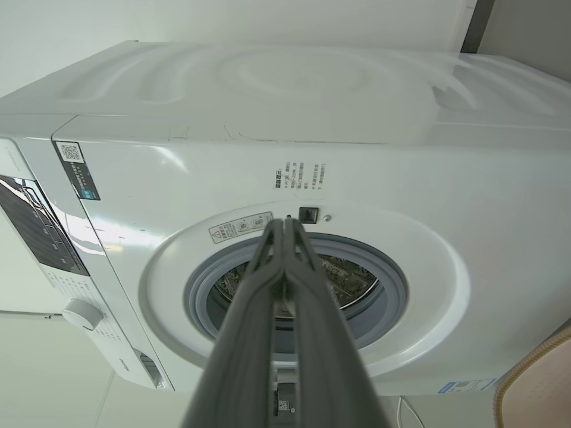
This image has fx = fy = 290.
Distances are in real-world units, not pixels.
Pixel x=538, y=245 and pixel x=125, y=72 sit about 59.6cm from each other.
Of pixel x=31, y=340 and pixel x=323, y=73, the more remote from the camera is pixel x=31, y=340.
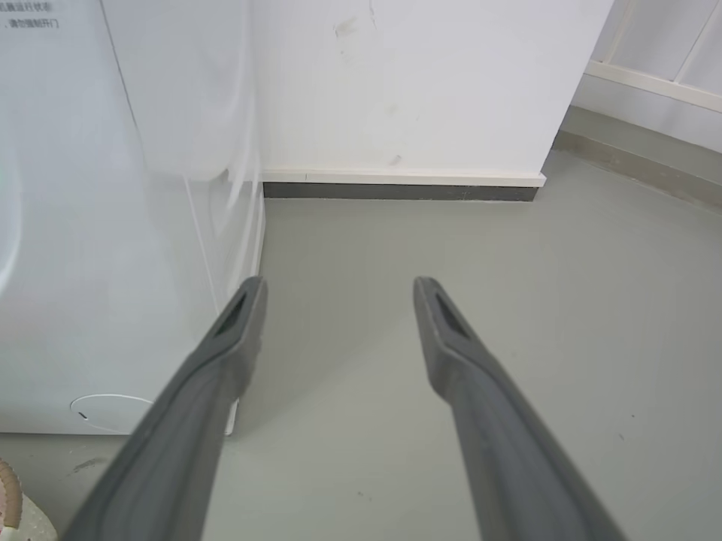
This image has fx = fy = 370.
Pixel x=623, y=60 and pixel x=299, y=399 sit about 139.3cm from each other.
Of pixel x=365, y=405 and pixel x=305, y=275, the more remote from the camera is pixel x=305, y=275.
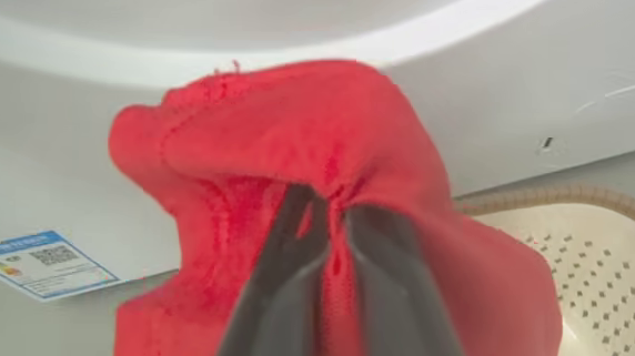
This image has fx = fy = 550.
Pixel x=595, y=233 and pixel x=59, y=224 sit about 37.0cm from each other.
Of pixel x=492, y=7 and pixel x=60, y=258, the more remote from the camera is pixel x=60, y=258.
